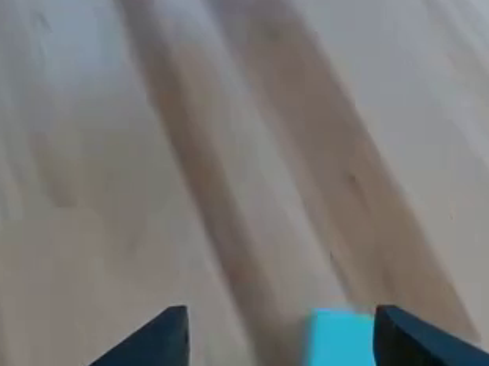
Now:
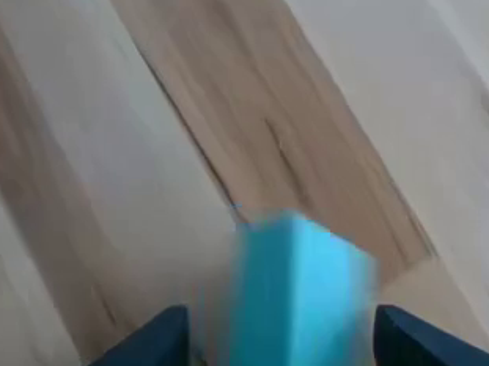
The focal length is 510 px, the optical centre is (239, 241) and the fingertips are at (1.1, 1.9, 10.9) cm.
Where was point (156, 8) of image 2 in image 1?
[315, 180]
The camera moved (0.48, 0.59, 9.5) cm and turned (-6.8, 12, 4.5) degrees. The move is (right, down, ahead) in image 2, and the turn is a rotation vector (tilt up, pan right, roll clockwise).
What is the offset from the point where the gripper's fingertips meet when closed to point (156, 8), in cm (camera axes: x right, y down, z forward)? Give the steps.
Same point in image 1: (315, 180)
Lens distortion: small
With the camera's turn undone = (315, 180) rotated by (6.8, -12, -4.5) degrees = (201, 116)
Disparity in y = 116 - 8 = 108 px
Pixels from centre = 116 - 241 = -125 px
Depth = (focal length · move down - pixels from centre · move ahead) / disparity = (510 · 0.59 - (-125) · 9.5) / 108 = (300.9 - (-1187.5)) / 108 = 1488.4 / 108 = 13.8 cm
Right of the camera = (x - centre x) · depth / focal length = (156 - 239) · 13.8 / 510 = -2.2 cm
Down from the camera = (y - centre y) · depth / focal length = (8 - 241) · 13.8 / 510 = -6.3 cm
Offset = (right, down, depth) - fingertips = (-2.2, -6.3, 13.8) - (1.1, 1.9, 10.9) = (-3.3, -8.2, 2.9) cm
Between the fingers? no
